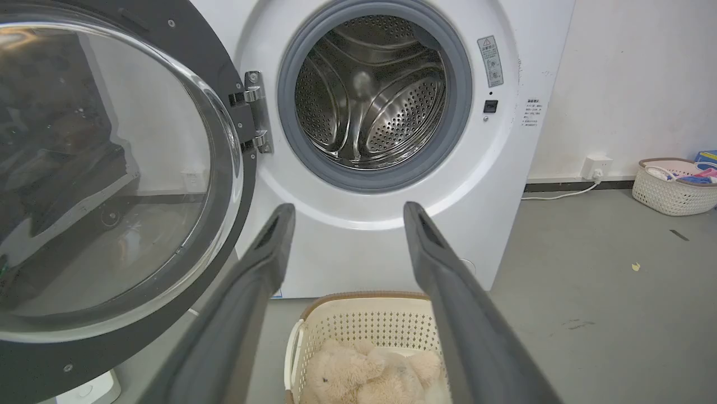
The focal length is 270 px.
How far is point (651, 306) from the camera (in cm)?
64.9
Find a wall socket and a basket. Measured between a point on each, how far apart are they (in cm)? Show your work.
Wall socket: pixel (596, 161), depth ≈ 107.1 cm
Basket: pixel (384, 317), depth ≈ 55.3 cm
Gap in the image plane ≈ 99.7 cm
Depth gap = 107.1 - 55.3 = 51.8 cm
Straight-line distance = sqrt(gap in the image plane^2 + depth gap^2) = sqrt(99.7^2 + 51.8^2) = 112.4 cm
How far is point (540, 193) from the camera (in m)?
1.143
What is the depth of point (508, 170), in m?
0.519
